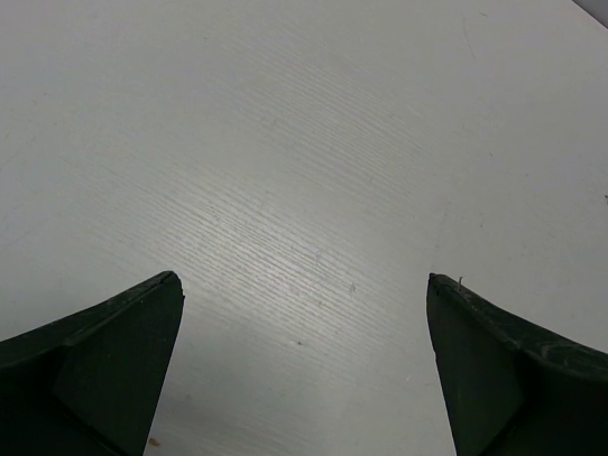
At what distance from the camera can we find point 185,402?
259 mm

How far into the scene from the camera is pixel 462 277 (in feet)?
1.071

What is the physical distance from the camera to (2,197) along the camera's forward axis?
254 millimetres

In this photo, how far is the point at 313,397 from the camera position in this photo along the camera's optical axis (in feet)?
0.919

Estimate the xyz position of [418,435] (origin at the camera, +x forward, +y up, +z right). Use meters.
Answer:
(0.295, -0.142, 0.079)

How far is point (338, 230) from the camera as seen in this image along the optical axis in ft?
1.003

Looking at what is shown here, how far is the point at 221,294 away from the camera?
27.7 cm

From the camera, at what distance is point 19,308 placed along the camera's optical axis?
24.6cm

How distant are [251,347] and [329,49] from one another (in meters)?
0.221

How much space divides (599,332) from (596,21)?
11.67 inches

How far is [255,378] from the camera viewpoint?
0.894 ft

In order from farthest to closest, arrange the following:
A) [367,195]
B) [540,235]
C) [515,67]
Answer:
[515,67] > [540,235] > [367,195]

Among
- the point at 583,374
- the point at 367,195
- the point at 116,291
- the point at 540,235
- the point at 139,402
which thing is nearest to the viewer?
the point at 583,374

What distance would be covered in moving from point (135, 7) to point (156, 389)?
26.5cm

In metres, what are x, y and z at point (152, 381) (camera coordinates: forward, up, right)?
(0.124, -0.043, -0.043)

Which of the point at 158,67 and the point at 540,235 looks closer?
the point at 158,67

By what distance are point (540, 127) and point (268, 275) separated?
270 mm

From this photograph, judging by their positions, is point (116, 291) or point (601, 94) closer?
point (116, 291)

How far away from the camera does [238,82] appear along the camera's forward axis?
1.002ft

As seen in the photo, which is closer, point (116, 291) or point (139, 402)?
point (139, 402)

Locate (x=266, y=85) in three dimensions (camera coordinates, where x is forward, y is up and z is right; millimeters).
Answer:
(311, 100, -26)

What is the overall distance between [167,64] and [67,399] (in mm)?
257

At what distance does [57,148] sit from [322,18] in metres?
0.207
